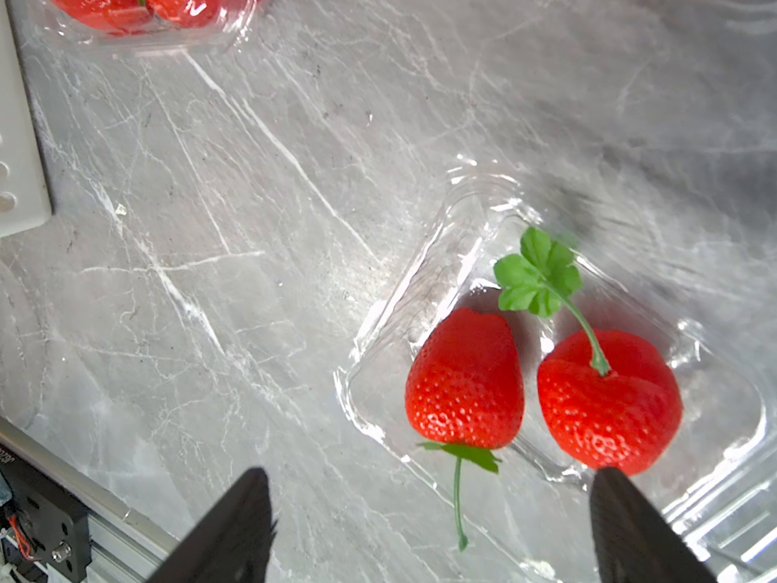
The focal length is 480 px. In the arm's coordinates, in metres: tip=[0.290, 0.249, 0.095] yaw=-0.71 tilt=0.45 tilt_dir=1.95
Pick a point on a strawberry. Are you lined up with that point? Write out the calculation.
Strawberry: at (462, 396)
Where the gripper would land: (527, 319)
Offset right in the image ≈ -0.012 m
Offset up in the image ≈ -0.012 m
Image right, in the arm's axes = (cos(yaw), sin(yaw)) = (cos(-0.71), sin(-0.71)) = (0.758, -0.652)
Image up, in the arm's axes = (-sin(yaw), cos(yaw)) = (0.652, 0.758)
Move = offset right * image right + offset up * image up = -0.012 * (0.758, -0.652) + (-0.012) * (0.652, 0.758) = (-0.017, -0.001) m
Goal = tip + move = (0.290, 0.249) + (-0.017, -0.001) = (0.273, 0.248) m
Length of the move = sqrt((-0.017)^2 + (-0.001)^2) = 0.017 m
Lined up (within 0.02 m)? 0.017 < 0.02, so yes
